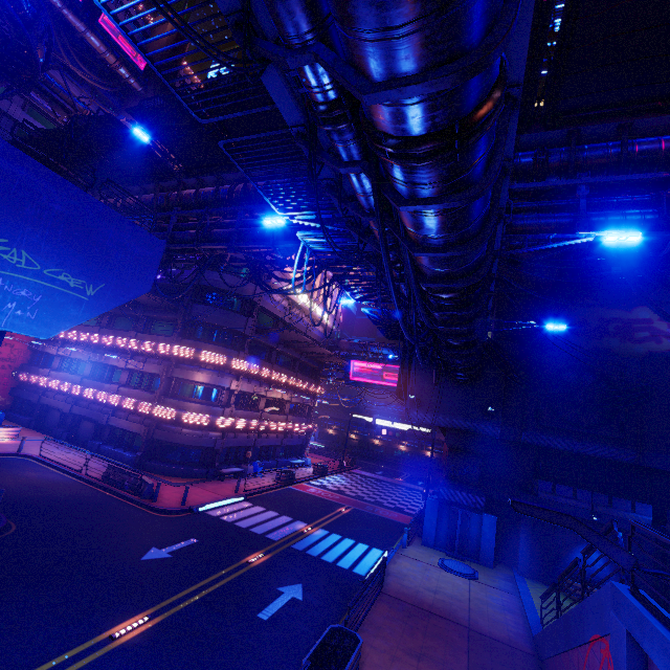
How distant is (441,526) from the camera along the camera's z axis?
20.6m

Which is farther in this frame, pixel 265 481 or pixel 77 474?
pixel 265 481

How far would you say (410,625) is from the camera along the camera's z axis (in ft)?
39.5

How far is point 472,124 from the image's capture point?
4.06 m

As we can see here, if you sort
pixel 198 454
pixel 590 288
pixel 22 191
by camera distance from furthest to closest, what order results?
pixel 198 454
pixel 590 288
pixel 22 191

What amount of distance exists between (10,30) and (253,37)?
72.7ft

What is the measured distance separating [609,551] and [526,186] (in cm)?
1234

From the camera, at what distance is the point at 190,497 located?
20.8m

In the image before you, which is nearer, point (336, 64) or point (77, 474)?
point (336, 64)

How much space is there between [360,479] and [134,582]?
3005cm

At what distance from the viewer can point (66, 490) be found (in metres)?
18.6

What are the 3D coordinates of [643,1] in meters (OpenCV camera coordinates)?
(8.35, -9.03, 9.07)

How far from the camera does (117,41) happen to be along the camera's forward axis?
41.1 meters

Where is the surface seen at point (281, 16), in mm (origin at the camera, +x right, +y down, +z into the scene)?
(-642, -3799, 3992)

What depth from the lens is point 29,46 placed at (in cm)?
1664

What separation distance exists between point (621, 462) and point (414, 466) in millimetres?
44505

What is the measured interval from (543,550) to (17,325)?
2681cm

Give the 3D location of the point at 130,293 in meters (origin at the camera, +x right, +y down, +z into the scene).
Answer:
(-9.64, -1.95, 15.77)

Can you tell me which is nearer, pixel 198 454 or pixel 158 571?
pixel 158 571

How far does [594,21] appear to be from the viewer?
9688 mm

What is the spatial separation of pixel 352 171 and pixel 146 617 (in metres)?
13.5

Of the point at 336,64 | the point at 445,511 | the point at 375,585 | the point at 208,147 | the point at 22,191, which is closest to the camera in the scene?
the point at 336,64

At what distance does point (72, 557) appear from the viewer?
12422 millimetres
